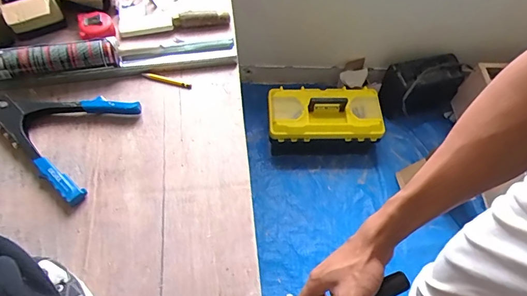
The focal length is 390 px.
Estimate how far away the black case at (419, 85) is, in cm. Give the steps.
Edge pixels: (380, 88), (472, 70)
Actual span across the line of sight ≈ 36.5 cm
Apparent span = √((472 - 380)² + (88 - 70)²) = 94 px
Depth = focal length · actual span / apparent span = 390 · 36.5 / 94 = 151.4 cm
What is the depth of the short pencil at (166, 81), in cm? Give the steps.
Edge pixels: (142, 74), (192, 87)
Actual span across the line of sight ≈ 9.7 cm
Apparent span = √((192 - 142)² + (87 - 74)²) = 52 px
Depth = focal length · actual span / apparent span = 390 · 9.7 / 52 = 72.7 cm
